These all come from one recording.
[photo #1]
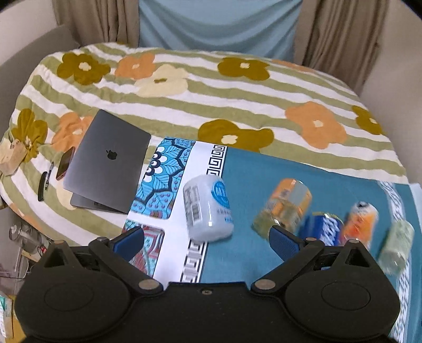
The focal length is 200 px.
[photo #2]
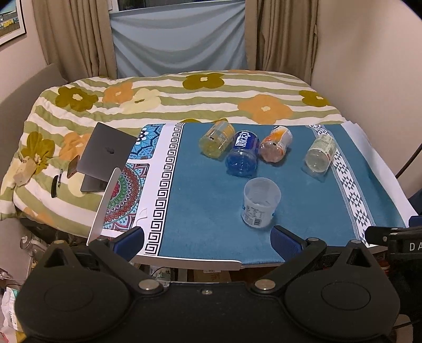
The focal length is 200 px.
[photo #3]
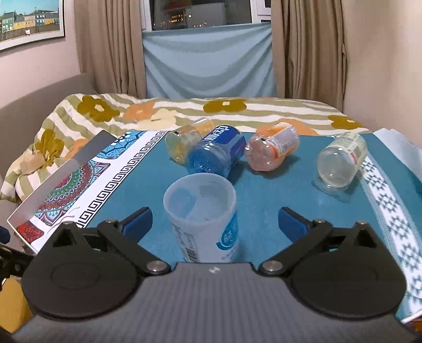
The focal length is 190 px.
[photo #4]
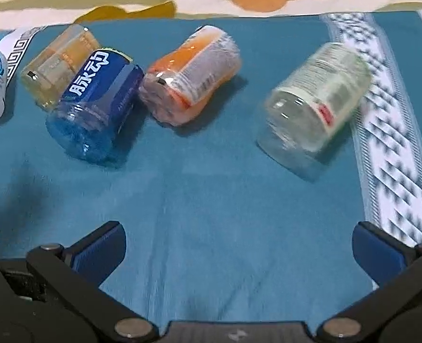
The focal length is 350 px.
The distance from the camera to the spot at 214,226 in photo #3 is 138 mm.
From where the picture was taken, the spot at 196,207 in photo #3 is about 184 mm away.
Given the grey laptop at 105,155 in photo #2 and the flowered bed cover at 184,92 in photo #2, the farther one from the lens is the flowered bed cover.
